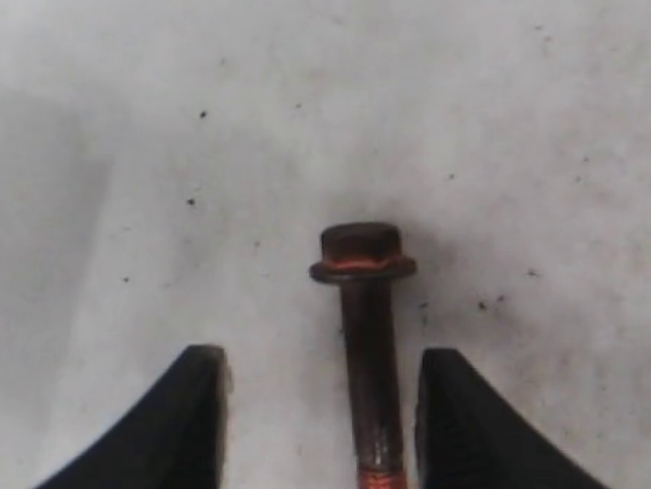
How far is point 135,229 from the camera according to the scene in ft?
0.49

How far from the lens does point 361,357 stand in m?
0.14

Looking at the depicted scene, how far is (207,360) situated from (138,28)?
0.08 metres

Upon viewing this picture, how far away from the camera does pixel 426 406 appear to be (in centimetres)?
11.1

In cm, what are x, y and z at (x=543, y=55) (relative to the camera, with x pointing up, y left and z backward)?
(3.7, -4.3, -13.9)

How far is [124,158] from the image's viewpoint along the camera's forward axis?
0.486ft

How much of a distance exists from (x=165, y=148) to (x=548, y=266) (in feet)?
0.27

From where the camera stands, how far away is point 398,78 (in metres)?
0.14

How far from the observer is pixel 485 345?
0.15 m

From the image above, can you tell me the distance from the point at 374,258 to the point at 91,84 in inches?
2.77

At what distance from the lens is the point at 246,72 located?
144mm

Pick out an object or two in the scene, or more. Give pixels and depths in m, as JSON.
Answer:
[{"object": "bolt", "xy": [370, 340], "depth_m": 0.139}]

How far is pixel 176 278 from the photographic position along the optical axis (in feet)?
0.49

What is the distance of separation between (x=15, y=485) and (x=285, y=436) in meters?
0.06

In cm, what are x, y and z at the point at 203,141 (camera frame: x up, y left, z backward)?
(2.1, 2.6, -14.6)
